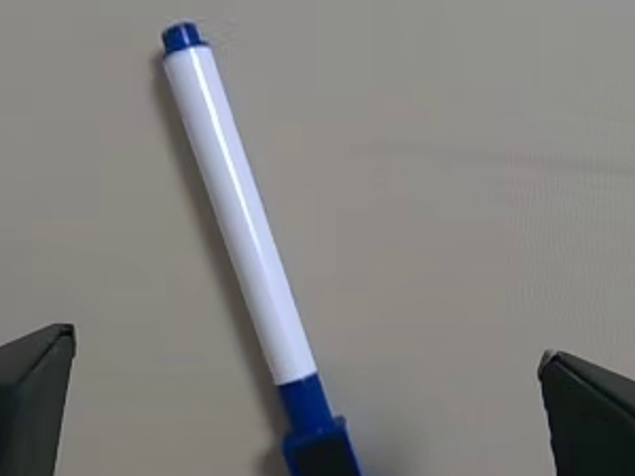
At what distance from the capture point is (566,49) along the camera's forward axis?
176 millimetres

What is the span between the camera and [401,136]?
0.176m

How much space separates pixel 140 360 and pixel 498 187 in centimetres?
8.3

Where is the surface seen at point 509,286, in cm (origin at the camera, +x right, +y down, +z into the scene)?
(3.9, 1.0, 17.5)

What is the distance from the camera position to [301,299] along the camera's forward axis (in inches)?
6.90

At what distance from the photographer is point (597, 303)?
17.4 centimetres

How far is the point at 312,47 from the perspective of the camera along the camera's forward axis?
0.582ft

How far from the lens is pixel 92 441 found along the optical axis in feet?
0.573

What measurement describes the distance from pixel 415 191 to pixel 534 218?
2.4 cm

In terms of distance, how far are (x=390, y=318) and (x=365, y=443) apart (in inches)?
1.05

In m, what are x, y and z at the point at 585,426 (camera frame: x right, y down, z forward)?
(0.035, 0.025, 0.112)

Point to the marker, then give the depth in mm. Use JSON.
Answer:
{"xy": [269, 295], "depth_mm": 169}

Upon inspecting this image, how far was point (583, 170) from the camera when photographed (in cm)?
17.5

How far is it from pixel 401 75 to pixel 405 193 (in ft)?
0.079

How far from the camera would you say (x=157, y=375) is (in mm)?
175
